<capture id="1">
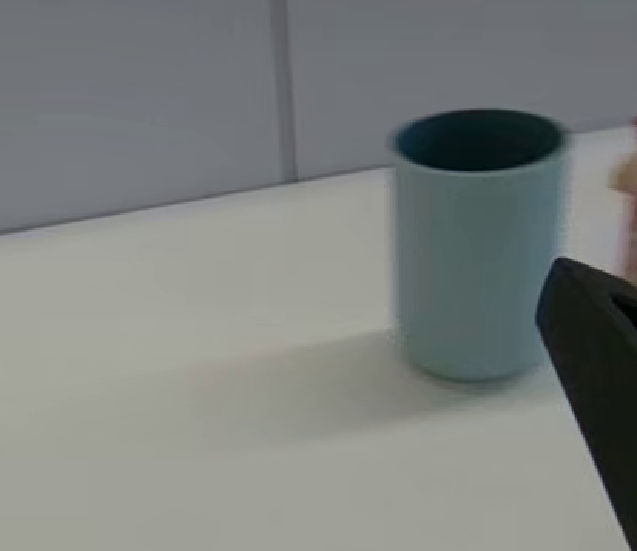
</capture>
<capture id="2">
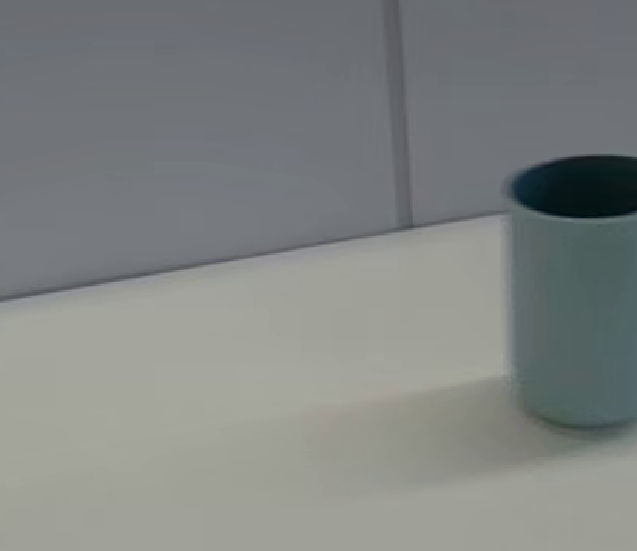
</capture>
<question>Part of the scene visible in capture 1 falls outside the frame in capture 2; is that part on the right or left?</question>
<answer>right</answer>
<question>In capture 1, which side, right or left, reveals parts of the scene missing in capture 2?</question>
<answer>right</answer>
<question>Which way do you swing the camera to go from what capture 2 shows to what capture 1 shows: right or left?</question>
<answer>right</answer>
